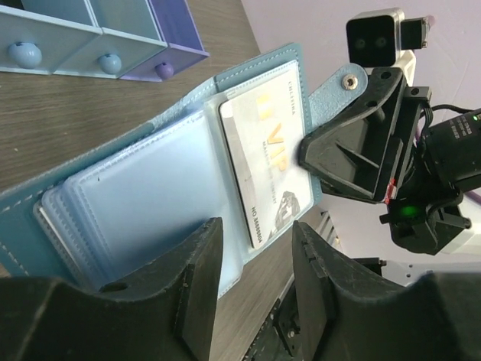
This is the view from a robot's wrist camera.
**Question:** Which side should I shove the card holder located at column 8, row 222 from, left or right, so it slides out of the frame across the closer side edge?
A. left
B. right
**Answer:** B

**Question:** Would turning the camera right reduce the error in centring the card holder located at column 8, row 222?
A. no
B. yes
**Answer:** A

